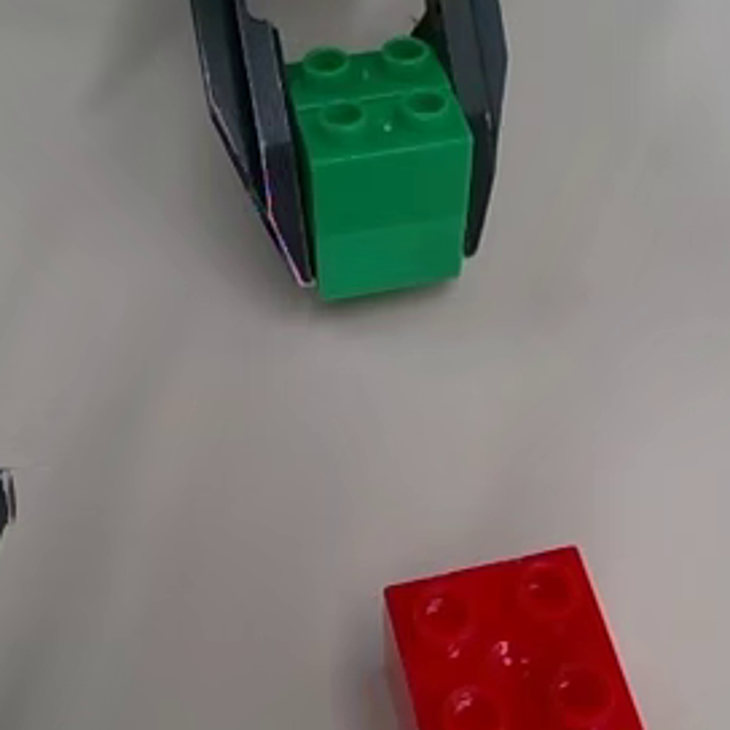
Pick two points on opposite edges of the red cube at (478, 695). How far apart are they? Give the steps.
Real size ≈ 3.1 cm
Edge pixels: (402, 713), (620, 664)
Apparent size = √((620 - 402)² + (713 - 664)²) = 223 px
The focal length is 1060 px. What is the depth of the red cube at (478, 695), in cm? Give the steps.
Depth = focal length × real size / apparent size = 1060 × 3.1 / 223 = 14.7 cm
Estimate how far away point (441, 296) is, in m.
0.227
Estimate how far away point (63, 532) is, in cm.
20.5
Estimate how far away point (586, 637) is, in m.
0.150
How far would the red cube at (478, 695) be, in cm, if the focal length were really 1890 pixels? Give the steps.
Depth = focal length × real size / apparent size = 1890 × 3.1 / 223 = 26.3 cm
